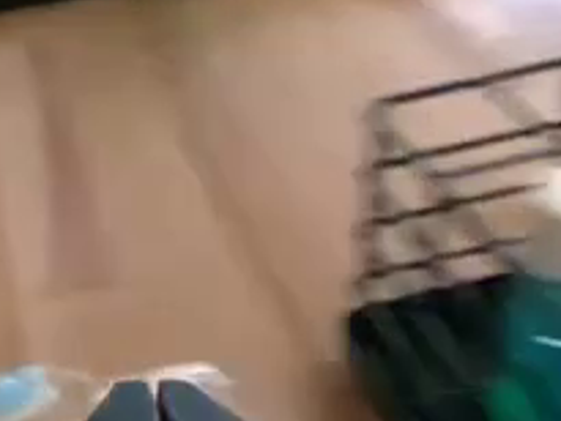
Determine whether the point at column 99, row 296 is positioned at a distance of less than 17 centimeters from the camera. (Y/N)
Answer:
N
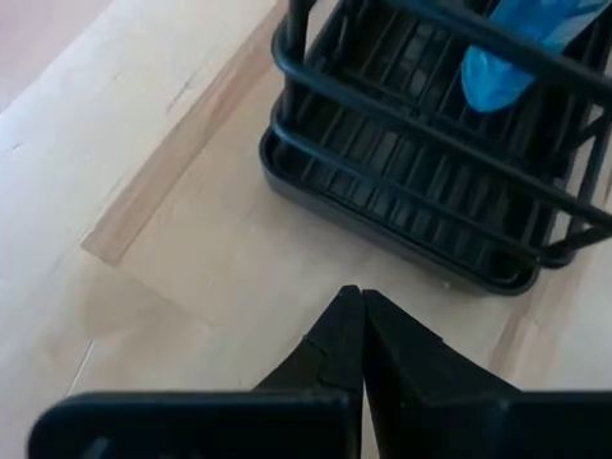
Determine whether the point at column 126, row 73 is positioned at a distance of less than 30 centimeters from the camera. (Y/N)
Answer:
Y
